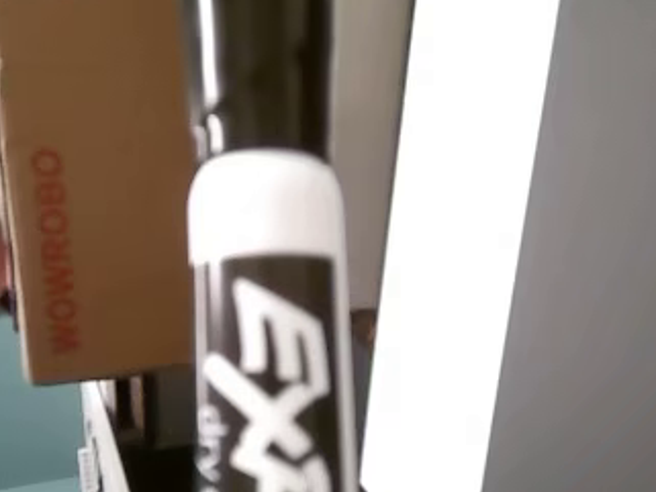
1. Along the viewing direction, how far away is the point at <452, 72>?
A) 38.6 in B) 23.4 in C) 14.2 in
C
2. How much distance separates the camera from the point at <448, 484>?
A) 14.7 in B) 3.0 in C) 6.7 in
A
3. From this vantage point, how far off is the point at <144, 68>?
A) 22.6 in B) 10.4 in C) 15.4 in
A
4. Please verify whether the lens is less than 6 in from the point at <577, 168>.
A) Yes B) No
B
